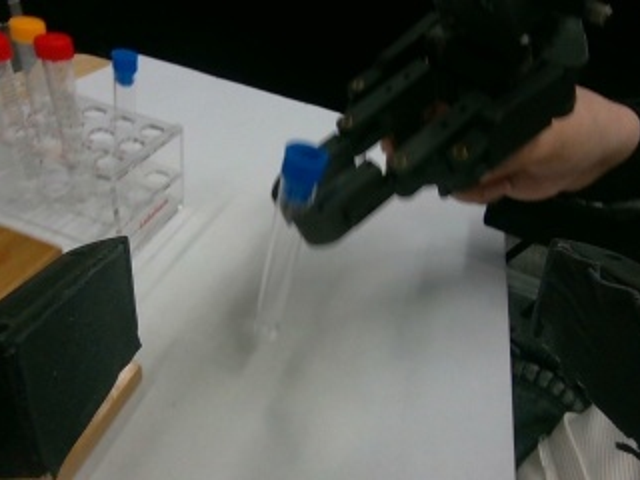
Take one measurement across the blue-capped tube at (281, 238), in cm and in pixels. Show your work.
Actual size ≈ 1.5 cm
Edge pixels: (270, 236), (303, 244)
Size in the image = sqrt((303 - 270)^2 + (244 - 236)^2) = 34 px
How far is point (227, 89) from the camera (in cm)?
55.3
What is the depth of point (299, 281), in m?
0.316
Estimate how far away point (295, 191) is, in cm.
17.2
